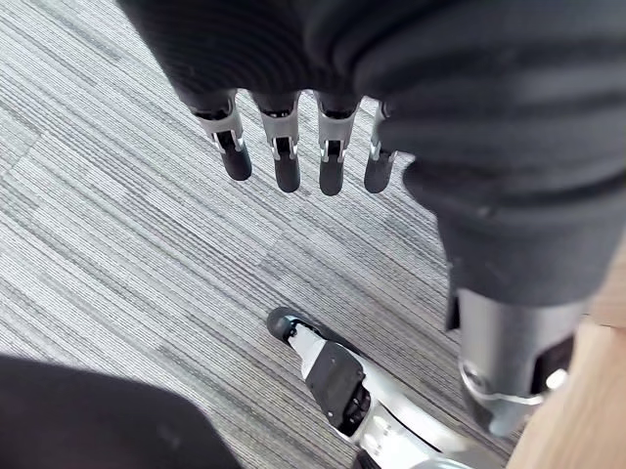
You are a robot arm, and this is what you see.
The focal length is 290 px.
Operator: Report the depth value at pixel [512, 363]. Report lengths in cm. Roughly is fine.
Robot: About 6 centimeters from the camera.
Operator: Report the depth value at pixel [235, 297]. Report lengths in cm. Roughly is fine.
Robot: About 55 centimeters from the camera.
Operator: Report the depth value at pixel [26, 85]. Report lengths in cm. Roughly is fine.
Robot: About 56 centimeters from the camera.
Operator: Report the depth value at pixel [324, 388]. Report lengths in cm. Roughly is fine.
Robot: About 33 centimeters from the camera.
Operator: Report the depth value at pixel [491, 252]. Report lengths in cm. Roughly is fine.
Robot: About 5 centimeters from the camera.
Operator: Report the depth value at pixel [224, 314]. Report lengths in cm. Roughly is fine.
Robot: About 54 centimeters from the camera.
